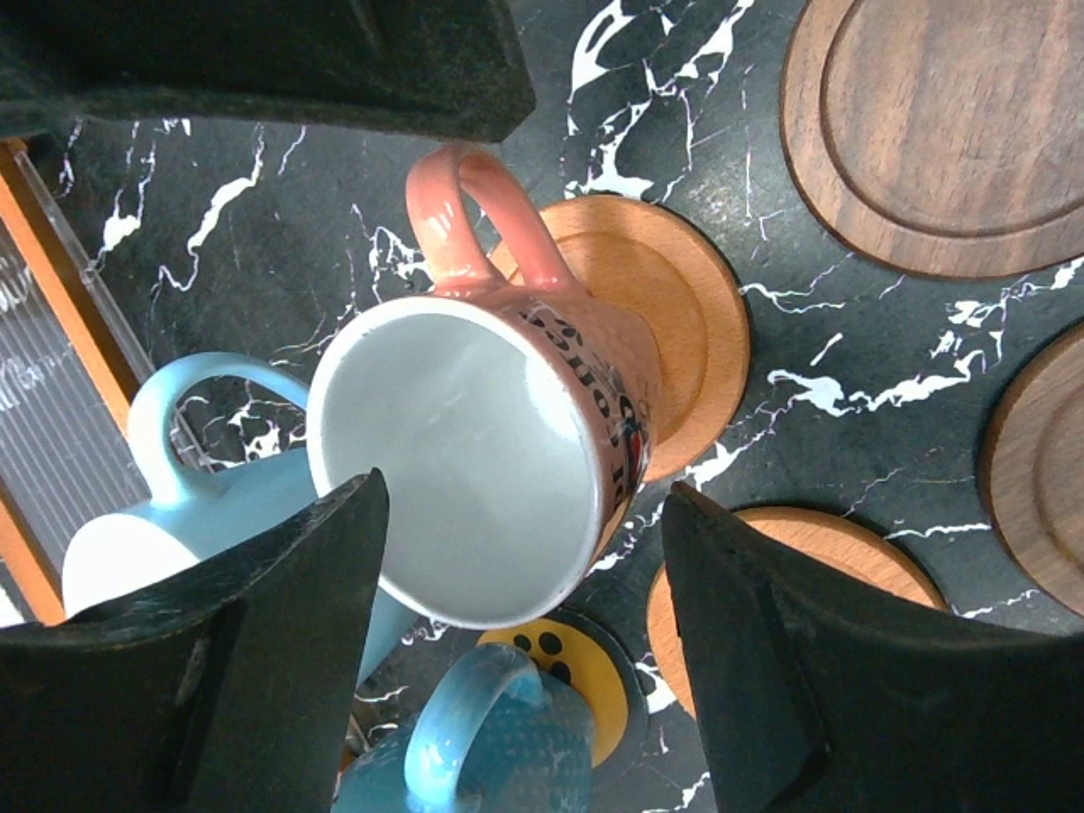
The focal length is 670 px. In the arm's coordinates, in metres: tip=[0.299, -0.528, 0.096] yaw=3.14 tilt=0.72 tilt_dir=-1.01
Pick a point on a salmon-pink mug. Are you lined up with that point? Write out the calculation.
Salmon-pink mug: pixel (498, 398)
Going straight down, the gripper lands at: (537, 481)
Error right in the picture: about -0.015 m
Error up in the picture: about 0.017 m
Picture right, in the arm's axes = (cos(yaw), sin(yaw)) = (cos(3.14), sin(3.14)) = (-1.000, 0.002)
Picture up, in the arm's axes = (-sin(yaw), cos(yaw)) = (-0.002, -1.000)
Move = error right * picture right + error up * picture up = -0.015 * (-1.000, 0.002) + 0.017 * (-0.002, -1.000) = (0.015, -0.017) m
New position = tip + move = (0.299, -0.528) + (0.015, -0.017) = (0.314, -0.545) m
Distance to move = sqrt(0.015^2 + (-0.017)^2) = 0.023 m
Lined up (within 0.02 m)? 0.023 >= 0.02, so no
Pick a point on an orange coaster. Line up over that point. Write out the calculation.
Orange coaster: pixel (634, 253)
Going straight down, the gripper lands at: (537, 481)
Error right in the picture: about 0.004 m
Error up in the picture: about 0.051 m
Picture right, in the arm's axes = (cos(yaw), sin(yaw)) = (cos(3.14), sin(3.14)) = (-1.000, 0.002)
Picture up, in the arm's axes = (-sin(yaw), cos(yaw)) = (-0.002, -1.000)
Move = error right * picture right + error up * picture up = 0.004 * (-1.000, 0.002) + 0.051 * (-0.002, -1.000) = (-0.004, -0.051) m
New position = tip + move = (0.299, -0.528) + (-0.004, -0.051) = (0.295, -0.579) m
Distance to move = sqrt((-0.004)^2 + (-0.051)^2) = 0.051 m
Lined up already (within 0.02 m)? 0.051 >= 0.02, so no
